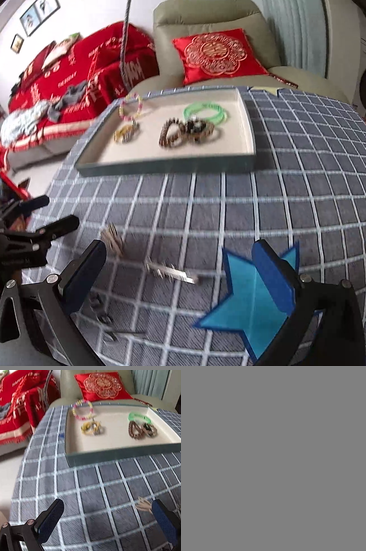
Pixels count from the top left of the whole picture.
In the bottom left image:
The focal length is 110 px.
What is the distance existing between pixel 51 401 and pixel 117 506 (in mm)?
1247

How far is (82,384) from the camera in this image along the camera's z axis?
28.10 inches

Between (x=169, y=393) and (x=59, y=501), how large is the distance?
130.8 cm

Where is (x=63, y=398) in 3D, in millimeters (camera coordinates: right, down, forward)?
(-208, -435, 643)

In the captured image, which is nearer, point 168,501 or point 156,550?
point 156,550

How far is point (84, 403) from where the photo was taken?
30.3 cm

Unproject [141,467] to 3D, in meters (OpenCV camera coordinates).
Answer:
(0.098, 0.013, 0.186)

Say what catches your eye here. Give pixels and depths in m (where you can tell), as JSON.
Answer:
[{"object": "red-covered sofa", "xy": [1, 395]}, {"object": "pink-yellow bead bracelet", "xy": [82, 409]}, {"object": "red cushion", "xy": [103, 386], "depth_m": 0.694}, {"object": "shallow cream tray", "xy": [123, 453], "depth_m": 0.185}, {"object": "small striped hair clip", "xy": [143, 504], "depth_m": 0.140}, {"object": "green bangle", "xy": [139, 417]}]

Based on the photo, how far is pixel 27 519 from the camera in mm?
134

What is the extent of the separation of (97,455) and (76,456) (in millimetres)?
36

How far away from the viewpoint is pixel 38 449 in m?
0.234

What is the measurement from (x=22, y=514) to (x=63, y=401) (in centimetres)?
65.7

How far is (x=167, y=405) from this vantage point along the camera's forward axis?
64.1cm

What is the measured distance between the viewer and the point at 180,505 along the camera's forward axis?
125mm

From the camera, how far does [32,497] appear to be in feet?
0.526

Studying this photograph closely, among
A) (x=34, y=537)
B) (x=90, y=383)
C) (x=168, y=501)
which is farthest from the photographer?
(x=90, y=383)

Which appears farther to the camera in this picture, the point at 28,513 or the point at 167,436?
the point at 167,436

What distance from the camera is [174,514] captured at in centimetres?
6.1
